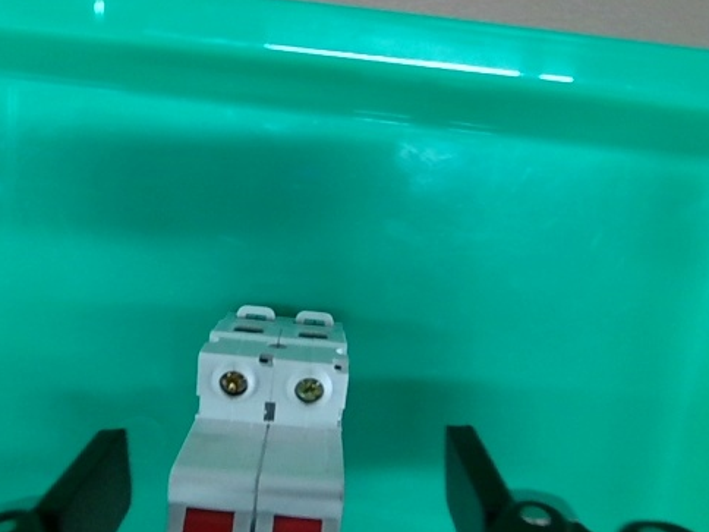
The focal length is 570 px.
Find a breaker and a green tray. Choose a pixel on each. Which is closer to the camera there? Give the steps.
Breaker: at (257, 474), depth ~ 12.0 cm
Green tray: at (536, 220), depth ~ 17.0 cm
Compare the depths: 12.0 < 17.0
Closer: breaker
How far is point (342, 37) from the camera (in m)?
0.137
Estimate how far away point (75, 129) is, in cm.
16.6
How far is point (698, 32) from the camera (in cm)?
16.3
